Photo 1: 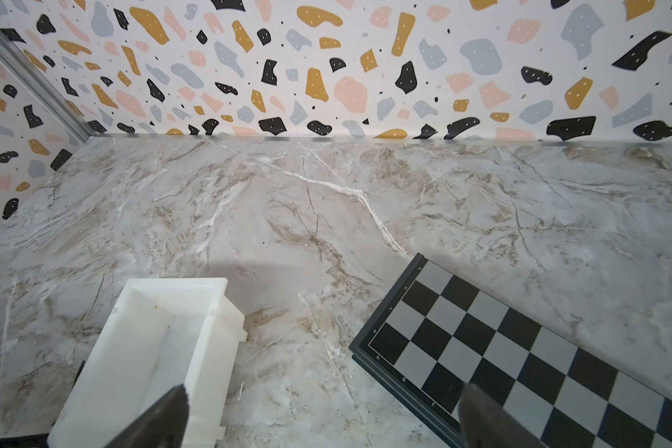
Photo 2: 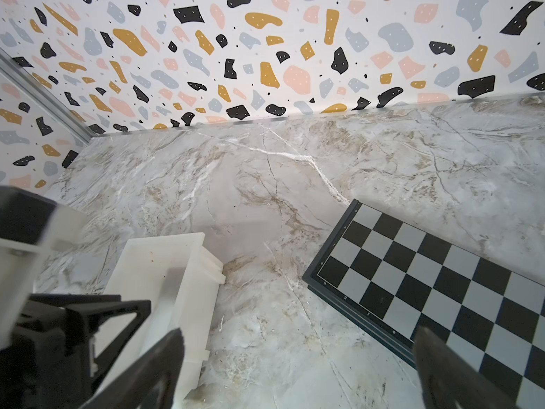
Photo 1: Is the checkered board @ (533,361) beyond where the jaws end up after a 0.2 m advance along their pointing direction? no
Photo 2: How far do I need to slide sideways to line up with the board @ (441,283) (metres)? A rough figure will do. 0.14 m to the right
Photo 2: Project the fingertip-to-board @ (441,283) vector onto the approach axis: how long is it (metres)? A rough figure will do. approx. 0.12 m
